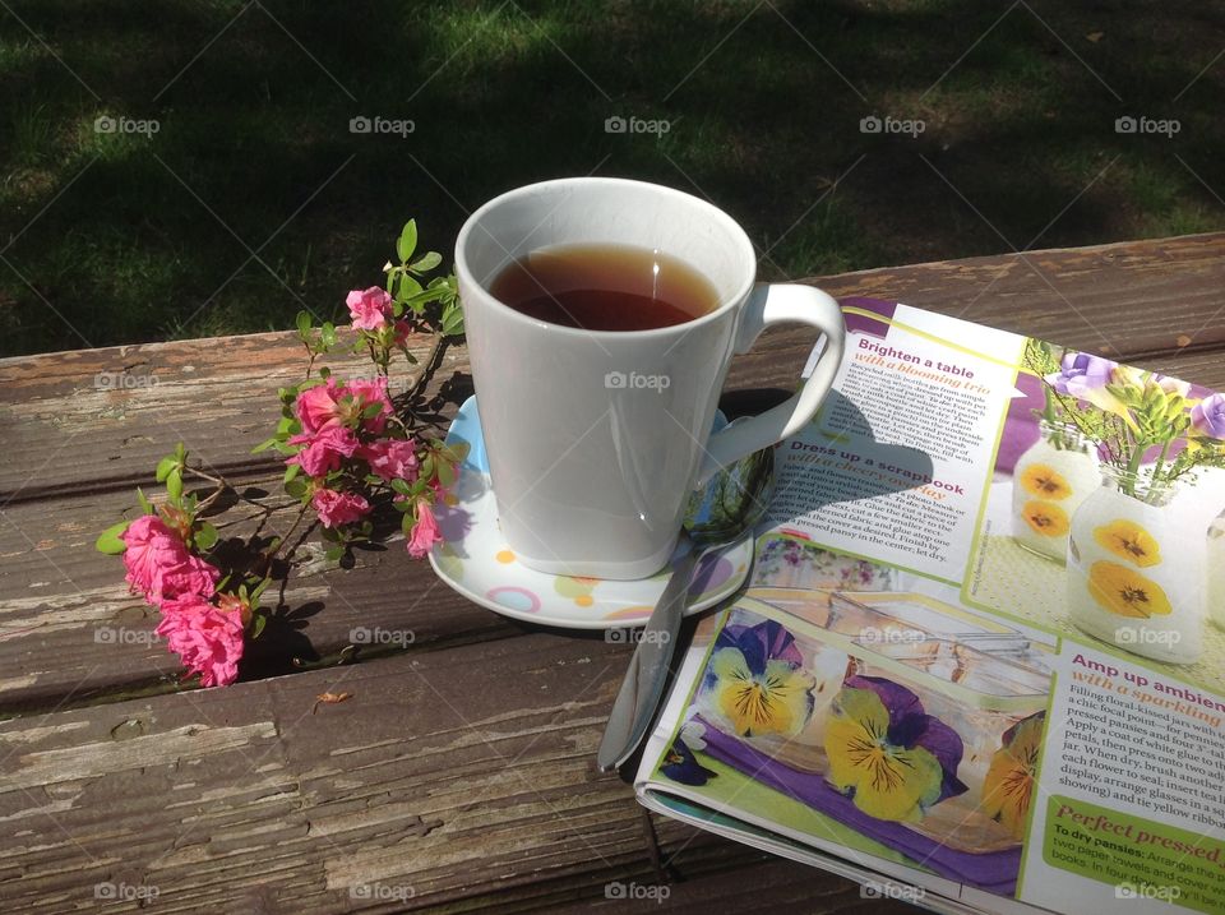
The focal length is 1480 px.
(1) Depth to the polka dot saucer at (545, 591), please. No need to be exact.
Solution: 47cm from the camera.
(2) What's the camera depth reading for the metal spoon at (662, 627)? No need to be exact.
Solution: Estimated at 45cm.
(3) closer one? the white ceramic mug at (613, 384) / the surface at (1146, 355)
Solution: The white ceramic mug at (613, 384), it seems.
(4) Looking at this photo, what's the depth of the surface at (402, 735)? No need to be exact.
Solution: The depth is 43cm.
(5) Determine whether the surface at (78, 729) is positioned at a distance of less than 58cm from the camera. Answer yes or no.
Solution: yes
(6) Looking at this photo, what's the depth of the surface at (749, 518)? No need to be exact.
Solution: It's about 49cm away.
